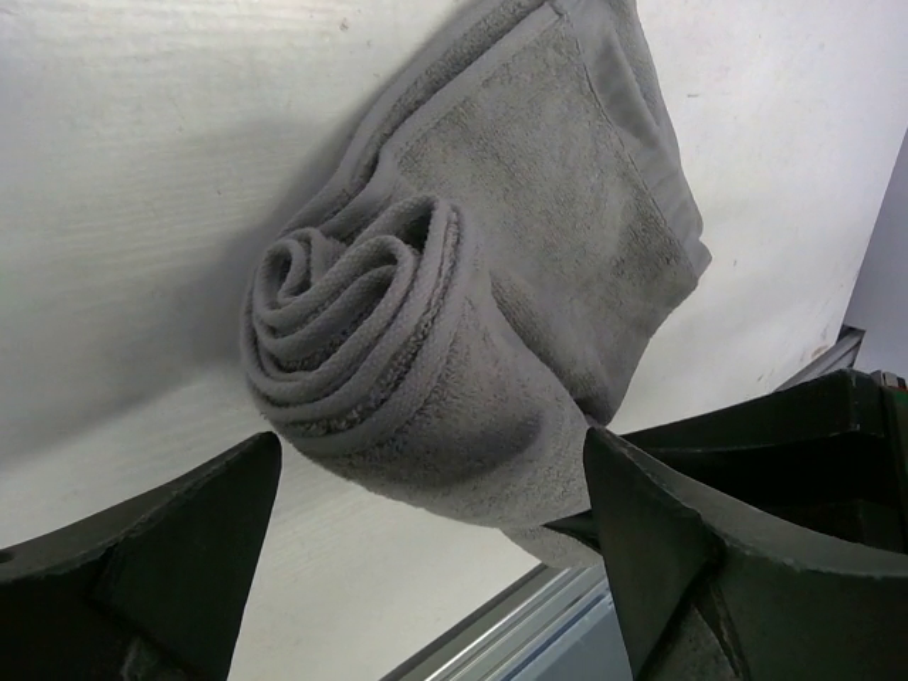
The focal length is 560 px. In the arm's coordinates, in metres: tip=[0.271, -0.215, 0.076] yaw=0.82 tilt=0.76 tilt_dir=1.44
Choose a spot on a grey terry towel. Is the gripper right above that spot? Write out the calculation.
Grey terry towel: pixel (461, 304)
Going straight down, the gripper lands at: (432, 436)
Gap right in the picture ≈ 0.006 m
Gap up in the picture ≈ 0.037 m
Picture right, in the arm's axes = (cos(yaw), sin(yaw)) = (cos(0.82), sin(0.82)) = (0.682, 0.731)
Picture up, in the arm's axes = (-sin(yaw), cos(yaw)) = (-0.731, 0.682)
Move = gap right * picture right + gap up * picture up = 0.006 * (0.682, 0.731) + 0.037 * (-0.731, 0.682) = (-0.023, 0.030) m
New position = tip + move = (0.271, -0.215) + (-0.023, 0.030) = (0.248, -0.185) m
Distance to move = sqrt((-0.023)^2 + 0.030^2) = 0.038 m
Lined up (within 0.02 m)? 0.038 >= 0.02, so no
